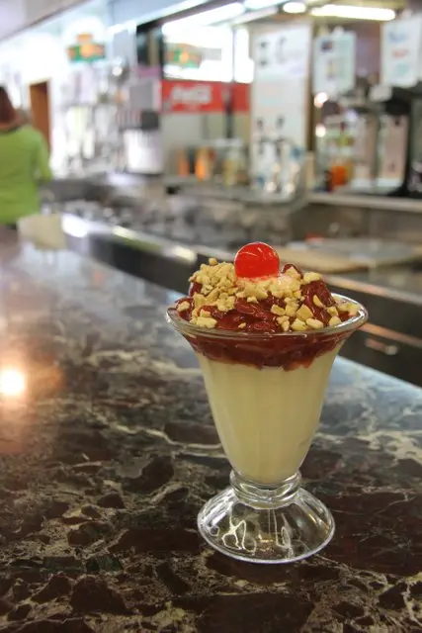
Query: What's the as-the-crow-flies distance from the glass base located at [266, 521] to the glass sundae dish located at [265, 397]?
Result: 72 millimetres
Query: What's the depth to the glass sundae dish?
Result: 539 millimetres
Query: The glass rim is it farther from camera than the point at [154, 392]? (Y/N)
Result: N
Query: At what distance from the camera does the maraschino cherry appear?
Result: 543 millimetres
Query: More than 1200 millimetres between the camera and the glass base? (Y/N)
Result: N
